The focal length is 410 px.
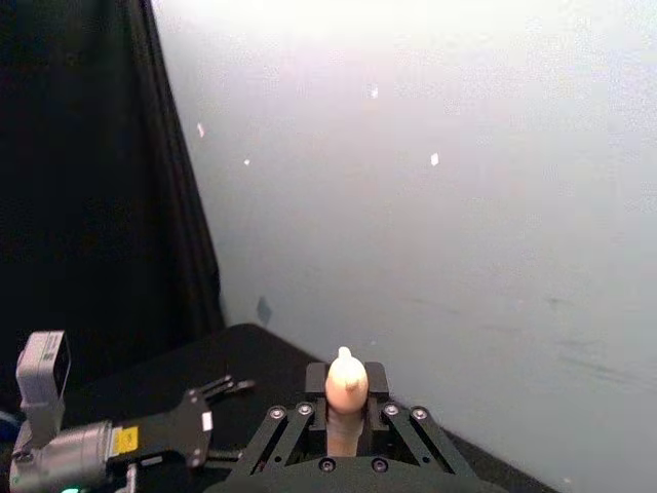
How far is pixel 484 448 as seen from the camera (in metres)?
0.50

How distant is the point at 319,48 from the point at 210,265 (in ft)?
2.11

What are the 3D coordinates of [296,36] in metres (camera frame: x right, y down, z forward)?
(-0.043, -0.302, 0.576)

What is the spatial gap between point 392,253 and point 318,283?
19.7 centimetres

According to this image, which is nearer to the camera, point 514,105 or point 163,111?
point 514,105

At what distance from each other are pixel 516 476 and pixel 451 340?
0.16 m

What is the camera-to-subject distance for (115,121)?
910mm

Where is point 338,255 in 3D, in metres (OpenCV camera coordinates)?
(0.019, 0.013, 0.636)

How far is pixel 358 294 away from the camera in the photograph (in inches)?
24.42

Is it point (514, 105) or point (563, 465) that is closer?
point (514, 105)

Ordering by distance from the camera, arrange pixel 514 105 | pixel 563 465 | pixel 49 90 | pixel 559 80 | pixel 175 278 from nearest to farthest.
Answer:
1. pixel 559 80
2. pixel 514 105
3. pixel 563 465
4. pixel 49 90
5. pixel 175 278

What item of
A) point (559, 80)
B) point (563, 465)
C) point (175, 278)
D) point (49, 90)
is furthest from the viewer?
point (175, 278)

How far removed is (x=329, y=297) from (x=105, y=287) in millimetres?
570

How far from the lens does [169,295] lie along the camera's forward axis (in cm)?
102.5

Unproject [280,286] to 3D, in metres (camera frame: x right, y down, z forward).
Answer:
(-0.091, 0.078, 0.808)

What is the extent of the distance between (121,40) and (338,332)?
0.81 m

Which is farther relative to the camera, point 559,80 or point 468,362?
point 468,362

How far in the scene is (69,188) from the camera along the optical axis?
0.87m

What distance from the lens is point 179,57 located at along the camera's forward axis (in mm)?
888

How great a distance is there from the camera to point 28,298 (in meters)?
0.84

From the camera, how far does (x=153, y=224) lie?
0.98m

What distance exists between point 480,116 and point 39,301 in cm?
92.0

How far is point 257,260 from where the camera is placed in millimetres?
855
